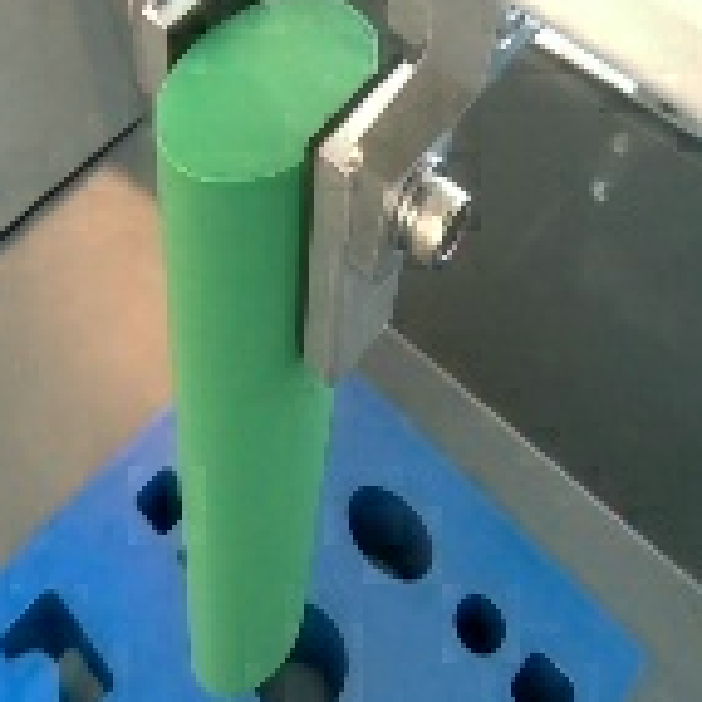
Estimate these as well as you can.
**So how far away from us is the surface at <321, 405> in this picture? Reply in plain English.**
Depth: 6.0 in.

**the surface at <434, 208> further than 2 in from cam**
yes

**What's the distance between the surface at <434, 208> and the surface at <27, 400>? Reply in plain English.**
Estimated: 15.5 in.

**Tell me the distance from the viewpoint to the surface at <27, 400>. Reply in plain English.**
It's 17.5 in away.

**Which object has the greater depth, the surface at <562, 380> or the surface at <694, 193>? Reply in plain English.**
It would be the surface at <562, 380>.

